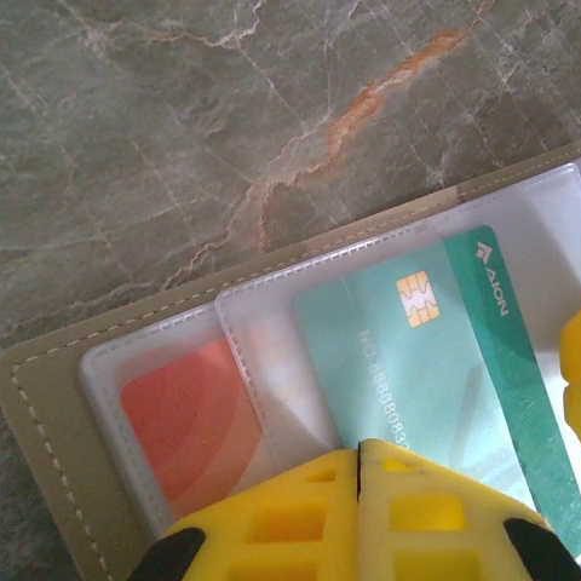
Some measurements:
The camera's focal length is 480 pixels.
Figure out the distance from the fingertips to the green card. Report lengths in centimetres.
Around 2.9 cm, I'd say.

